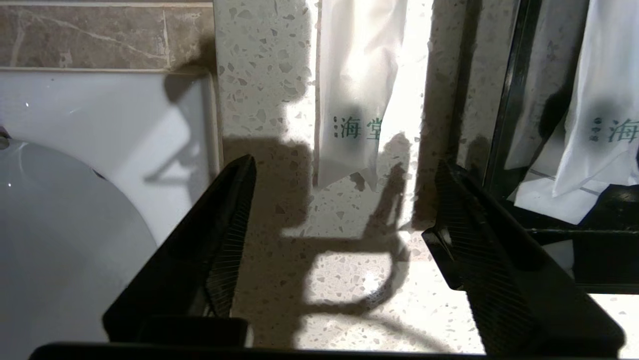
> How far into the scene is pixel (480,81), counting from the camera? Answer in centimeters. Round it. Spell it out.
fifteen centimetres
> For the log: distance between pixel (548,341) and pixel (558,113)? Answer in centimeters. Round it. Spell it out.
twelve centimetres
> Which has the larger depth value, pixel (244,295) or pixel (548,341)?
pixel (244,295)
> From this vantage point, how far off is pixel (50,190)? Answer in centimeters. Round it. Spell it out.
seventy-five centimetres
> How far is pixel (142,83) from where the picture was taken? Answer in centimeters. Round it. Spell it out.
thirty-seven centimetres
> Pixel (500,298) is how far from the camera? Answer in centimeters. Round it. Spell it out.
eight centimetres
